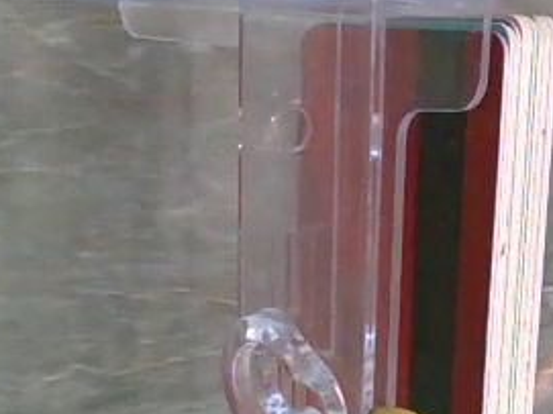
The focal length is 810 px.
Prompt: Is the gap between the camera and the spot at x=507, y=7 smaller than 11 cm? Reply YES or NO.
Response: NO

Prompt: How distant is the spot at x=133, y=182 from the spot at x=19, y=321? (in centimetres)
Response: 4 cm

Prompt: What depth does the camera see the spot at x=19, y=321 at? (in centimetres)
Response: 19 cm

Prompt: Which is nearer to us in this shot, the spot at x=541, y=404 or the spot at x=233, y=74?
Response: the spot at x=233, y=74

